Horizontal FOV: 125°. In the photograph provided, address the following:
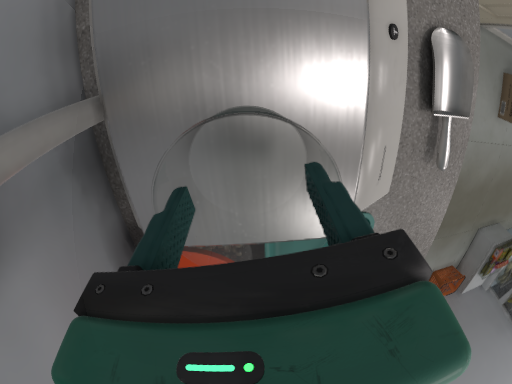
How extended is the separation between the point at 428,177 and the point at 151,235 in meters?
0.416

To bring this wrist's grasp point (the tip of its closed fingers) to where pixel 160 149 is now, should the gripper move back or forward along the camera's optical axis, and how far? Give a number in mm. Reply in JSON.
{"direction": "forward", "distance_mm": 36}

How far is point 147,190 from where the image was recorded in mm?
209

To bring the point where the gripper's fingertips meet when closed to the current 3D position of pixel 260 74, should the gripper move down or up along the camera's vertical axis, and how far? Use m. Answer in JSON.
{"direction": "up", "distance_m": 0.085}

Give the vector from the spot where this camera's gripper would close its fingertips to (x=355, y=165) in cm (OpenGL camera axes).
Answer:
(9.7, 2.1, -4.8)

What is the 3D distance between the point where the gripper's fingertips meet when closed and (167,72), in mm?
109

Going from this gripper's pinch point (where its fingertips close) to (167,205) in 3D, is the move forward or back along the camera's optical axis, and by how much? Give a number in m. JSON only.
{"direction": "back", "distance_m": 0.021}

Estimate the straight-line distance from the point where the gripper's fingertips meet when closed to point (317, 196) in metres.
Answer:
0.053

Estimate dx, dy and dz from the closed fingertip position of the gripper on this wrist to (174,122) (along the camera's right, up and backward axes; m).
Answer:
(-0.060, 0.054, -0.025)

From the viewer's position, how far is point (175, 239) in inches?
4.61

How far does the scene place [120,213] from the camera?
35.3 centimetres

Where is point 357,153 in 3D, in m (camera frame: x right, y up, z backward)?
(0.091, 0.034, -0.195)

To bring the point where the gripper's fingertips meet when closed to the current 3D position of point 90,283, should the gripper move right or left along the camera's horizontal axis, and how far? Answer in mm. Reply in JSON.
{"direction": "left", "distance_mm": 54}

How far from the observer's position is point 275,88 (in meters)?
0.166

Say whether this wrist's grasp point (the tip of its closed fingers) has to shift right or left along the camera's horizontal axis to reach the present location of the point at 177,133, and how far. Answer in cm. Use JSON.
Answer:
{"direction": "left", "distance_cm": 5.9}

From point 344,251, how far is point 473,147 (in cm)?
206.5

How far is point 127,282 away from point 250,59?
0.160 m

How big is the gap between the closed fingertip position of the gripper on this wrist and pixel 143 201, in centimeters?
12.4

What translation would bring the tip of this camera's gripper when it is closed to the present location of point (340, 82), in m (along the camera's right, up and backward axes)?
(0.073, 0.084, -0.011)

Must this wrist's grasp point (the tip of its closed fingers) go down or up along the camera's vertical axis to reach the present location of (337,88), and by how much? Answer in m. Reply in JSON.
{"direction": "up", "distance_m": 0.079}
